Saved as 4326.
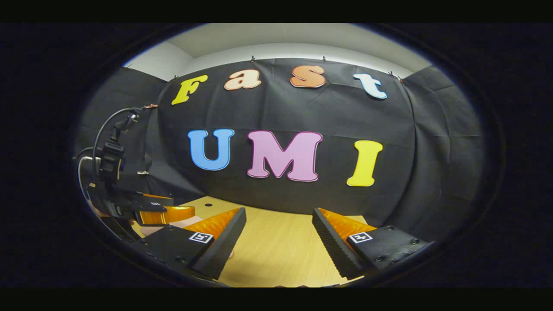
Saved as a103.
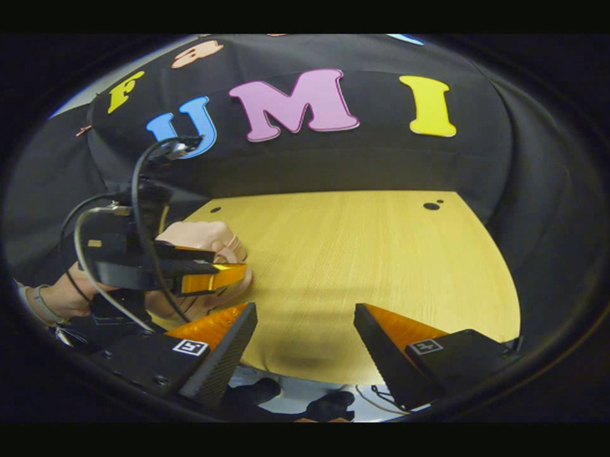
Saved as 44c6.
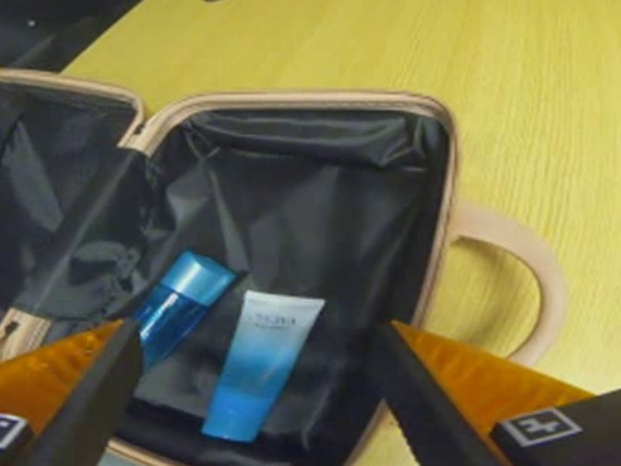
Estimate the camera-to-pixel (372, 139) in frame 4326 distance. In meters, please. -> 0.524 m
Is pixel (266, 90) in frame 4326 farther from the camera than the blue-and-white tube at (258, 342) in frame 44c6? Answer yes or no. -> yes
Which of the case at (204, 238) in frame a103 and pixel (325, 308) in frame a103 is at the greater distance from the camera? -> the case at (204, 238) in frame a103
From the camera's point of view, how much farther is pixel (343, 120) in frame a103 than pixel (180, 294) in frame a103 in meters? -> 0.329 m
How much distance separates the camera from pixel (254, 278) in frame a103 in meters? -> 0.415 m
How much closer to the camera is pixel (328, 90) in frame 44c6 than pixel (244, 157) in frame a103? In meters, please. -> 0.352 m
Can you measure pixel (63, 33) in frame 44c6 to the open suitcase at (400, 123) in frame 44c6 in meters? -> 0.617 m
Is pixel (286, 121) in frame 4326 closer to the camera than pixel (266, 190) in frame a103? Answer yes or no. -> yes
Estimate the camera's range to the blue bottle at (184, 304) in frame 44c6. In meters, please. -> 0.302 m
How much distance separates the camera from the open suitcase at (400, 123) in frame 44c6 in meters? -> 0.305 m
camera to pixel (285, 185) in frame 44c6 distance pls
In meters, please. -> 0.349 m
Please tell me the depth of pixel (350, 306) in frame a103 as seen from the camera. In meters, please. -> 0.311 m
